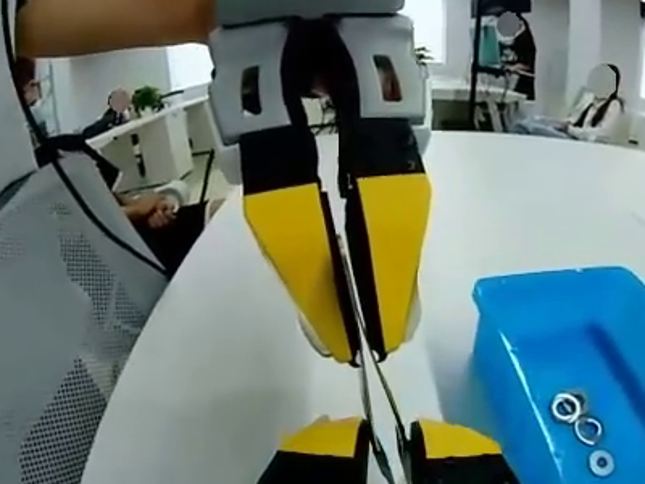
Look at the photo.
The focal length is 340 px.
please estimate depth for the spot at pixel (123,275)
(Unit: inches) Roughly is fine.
11in
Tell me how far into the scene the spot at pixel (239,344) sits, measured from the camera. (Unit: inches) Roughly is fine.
9in
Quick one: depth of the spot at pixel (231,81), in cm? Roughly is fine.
11cm
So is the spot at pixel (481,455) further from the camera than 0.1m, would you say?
no
